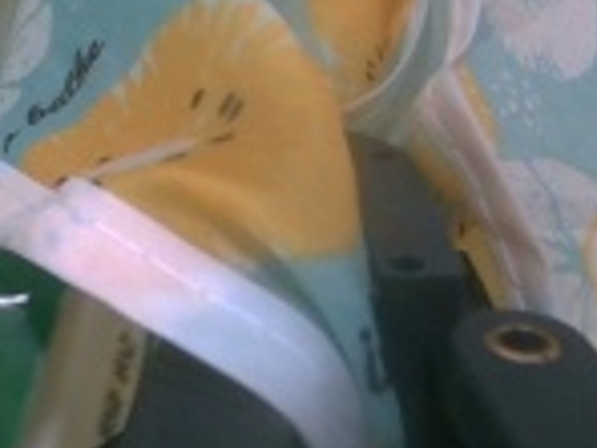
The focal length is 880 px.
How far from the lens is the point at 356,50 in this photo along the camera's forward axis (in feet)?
0.489

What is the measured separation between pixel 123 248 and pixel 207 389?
0.017 m

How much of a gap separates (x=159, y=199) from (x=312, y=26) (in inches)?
2.89

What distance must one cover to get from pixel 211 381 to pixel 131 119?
1.64 inches

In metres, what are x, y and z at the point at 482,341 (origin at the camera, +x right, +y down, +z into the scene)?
(0.015, 0.009, 0.073)

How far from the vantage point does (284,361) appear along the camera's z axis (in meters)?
0.073

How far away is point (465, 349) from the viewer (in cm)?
7.2

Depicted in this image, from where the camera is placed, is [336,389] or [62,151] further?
[62,151]

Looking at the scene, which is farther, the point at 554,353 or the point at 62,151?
the point at 62,151

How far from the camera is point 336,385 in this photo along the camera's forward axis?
0.247 ft

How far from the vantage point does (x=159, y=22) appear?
0.345 feet

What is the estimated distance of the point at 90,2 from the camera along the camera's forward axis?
116mm

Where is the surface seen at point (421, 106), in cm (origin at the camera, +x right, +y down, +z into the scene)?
(2.1, -2.0, 15.2)

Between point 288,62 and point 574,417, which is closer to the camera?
point 574,417

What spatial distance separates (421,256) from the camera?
0.084m

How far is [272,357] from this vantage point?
73 mm

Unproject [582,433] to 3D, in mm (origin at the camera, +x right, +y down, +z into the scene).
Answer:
(19, 14, 63)

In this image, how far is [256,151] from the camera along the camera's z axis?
8.9cm

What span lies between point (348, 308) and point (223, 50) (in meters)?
0.033

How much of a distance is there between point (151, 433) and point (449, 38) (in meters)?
0.105
